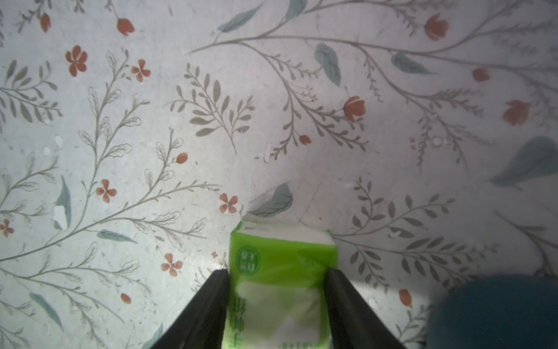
the surface at (66, 112) behind the surface at (260, 277) (depth) - 1.4 inches
lens-to-surface at (192, 17) distance - 4.5 inches
the surface at (217, 215) z distance from camera - 4.8 inches
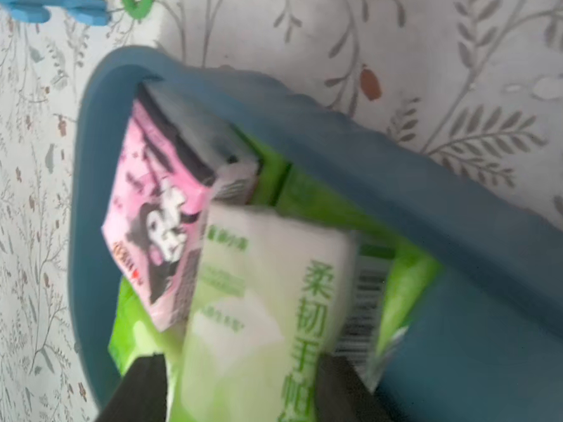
the surface at (93, 346) behind the surface at (336, 246) (depth) - 4.0 inches
lens-to-surface at (481, 353) distance - 5.7 inches
the surface at (74, 267) z distance from camera - 7.5 inches
